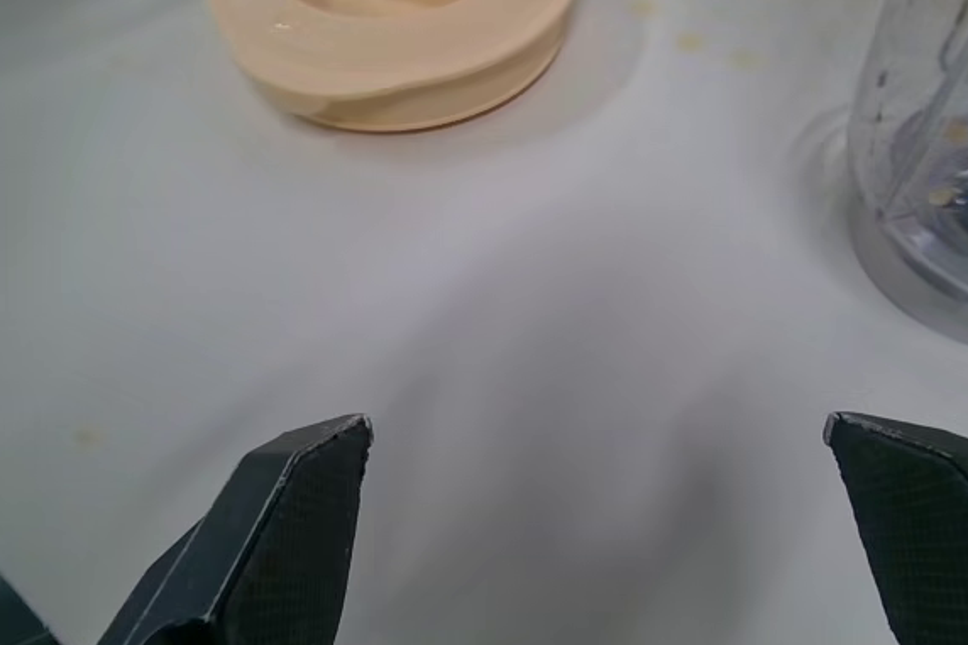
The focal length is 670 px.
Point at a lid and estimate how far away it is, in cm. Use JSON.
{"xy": [400, 46], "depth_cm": 19.8}
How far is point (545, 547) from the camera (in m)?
0.141
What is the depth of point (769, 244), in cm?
18.2
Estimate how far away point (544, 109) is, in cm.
20.4
